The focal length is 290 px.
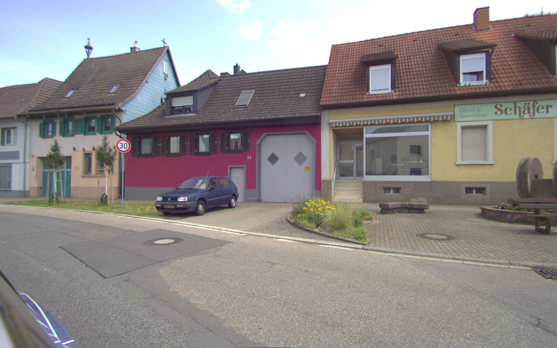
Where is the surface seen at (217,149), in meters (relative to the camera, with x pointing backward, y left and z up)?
(-16.69, 3.30, 1.34)

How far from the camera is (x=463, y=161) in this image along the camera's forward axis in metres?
12.7

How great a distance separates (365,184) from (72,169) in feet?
64.6

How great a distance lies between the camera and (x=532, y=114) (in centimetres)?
1192

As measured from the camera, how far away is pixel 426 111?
13221 millimetres

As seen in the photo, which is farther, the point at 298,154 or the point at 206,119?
the point at 206,119

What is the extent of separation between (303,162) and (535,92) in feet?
33.2

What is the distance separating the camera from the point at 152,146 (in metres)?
18.2

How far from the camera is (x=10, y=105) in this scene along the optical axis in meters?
24.5

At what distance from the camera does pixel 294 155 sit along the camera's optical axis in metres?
15.5

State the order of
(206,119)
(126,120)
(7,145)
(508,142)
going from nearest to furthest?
(508,142), (206,119), (126,120), (7,145)

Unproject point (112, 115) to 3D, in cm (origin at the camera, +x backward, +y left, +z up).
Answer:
(-1930, 1074, 374)

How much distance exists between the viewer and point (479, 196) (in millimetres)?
12397

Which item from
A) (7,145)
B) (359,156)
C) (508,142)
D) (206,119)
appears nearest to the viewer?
(508,142)

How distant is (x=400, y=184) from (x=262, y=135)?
7395mm

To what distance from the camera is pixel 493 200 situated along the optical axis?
12.2 metres

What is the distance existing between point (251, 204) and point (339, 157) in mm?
5646

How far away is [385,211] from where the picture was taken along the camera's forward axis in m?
10.1

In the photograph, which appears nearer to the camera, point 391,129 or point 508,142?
point 508,142

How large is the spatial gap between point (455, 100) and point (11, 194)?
3025 centimetres

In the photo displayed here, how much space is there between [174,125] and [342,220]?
1274cm

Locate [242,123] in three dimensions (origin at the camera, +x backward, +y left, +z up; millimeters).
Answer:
(-15578, 1706, 2612)

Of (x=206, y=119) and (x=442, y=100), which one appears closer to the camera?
(x=442, y=100)
